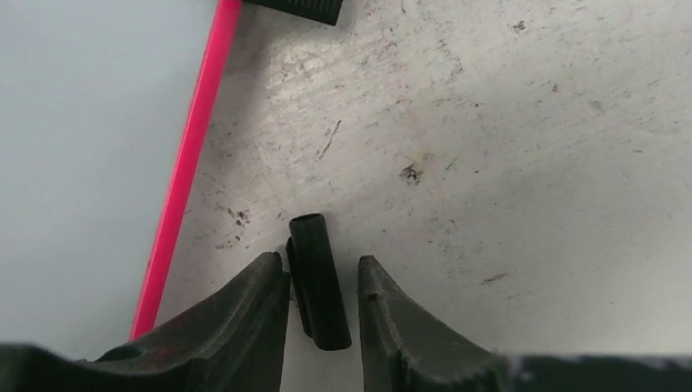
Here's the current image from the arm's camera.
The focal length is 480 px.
straight-line distance the spot at pixel (243, 82) to the small black marker cap at pixel (320, 292) ... 0.067 m
distance from camera to the small black marker cap at pixel (320, 292) ... 0.147 m
measured depth of the spot at pixel (509, 197) ... 0.146 m
